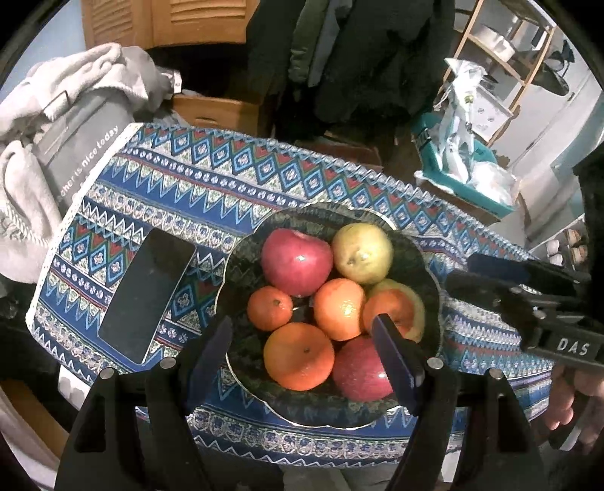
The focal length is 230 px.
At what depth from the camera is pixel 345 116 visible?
1.517 ft

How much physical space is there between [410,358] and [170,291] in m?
0.246

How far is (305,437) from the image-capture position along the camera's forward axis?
185 mm

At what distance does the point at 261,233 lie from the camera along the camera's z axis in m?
0.240

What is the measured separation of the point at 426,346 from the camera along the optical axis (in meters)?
0.215

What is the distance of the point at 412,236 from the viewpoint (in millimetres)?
318

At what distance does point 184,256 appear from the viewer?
25.2cm

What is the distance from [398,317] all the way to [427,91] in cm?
53.0

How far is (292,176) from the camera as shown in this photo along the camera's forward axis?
0.313 metres

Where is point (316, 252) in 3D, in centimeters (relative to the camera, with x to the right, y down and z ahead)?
(1.6, -0.2, 22.1)

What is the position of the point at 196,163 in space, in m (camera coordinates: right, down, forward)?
(-0.152, -0.132, 0.295)

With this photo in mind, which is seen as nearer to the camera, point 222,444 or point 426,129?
point 222,444

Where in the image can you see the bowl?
(242, 264)

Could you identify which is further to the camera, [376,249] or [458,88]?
[458,88]

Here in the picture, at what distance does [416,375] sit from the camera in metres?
0.066

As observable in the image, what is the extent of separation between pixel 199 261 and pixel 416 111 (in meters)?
0.587

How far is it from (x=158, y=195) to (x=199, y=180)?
6.2 cm

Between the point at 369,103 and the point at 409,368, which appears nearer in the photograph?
the point at 409,368
